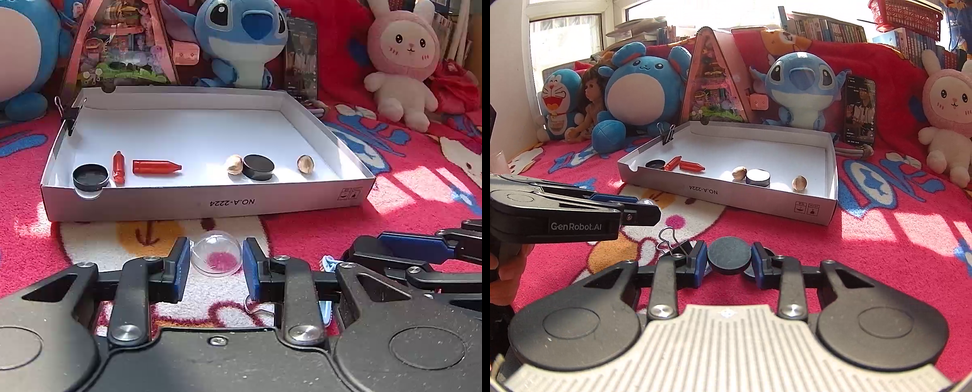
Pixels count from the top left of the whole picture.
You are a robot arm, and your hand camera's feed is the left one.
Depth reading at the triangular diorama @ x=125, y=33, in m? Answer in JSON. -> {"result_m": 0.35}
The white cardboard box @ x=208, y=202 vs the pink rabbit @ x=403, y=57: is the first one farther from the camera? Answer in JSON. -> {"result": false}
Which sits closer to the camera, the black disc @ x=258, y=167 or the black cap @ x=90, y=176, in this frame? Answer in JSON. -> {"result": "black cap"}
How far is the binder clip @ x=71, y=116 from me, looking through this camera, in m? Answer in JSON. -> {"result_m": 0.27}
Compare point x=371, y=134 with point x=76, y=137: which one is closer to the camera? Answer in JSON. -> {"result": "point x=76, y=137"}
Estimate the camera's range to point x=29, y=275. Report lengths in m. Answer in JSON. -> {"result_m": 0.17}
